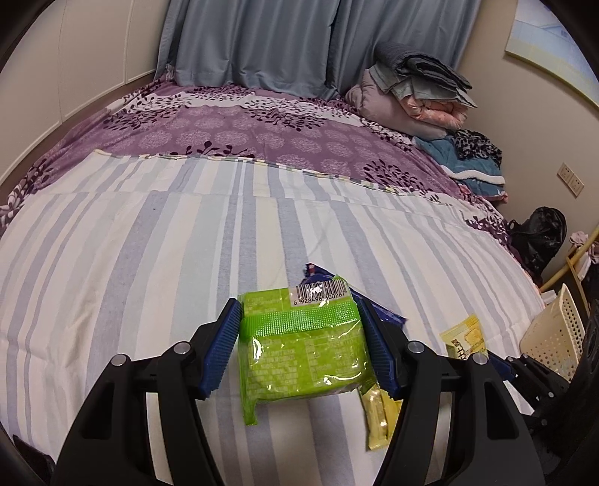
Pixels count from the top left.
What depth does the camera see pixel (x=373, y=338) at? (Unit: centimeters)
8.9 centimeters
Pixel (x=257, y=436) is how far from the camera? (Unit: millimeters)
123 millimeters
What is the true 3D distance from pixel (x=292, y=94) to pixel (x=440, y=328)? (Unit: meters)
1.266 meters
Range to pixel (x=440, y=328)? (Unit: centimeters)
22.2 centimeters
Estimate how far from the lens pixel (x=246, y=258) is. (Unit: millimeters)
241 millimeters
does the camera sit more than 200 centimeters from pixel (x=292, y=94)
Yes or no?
No
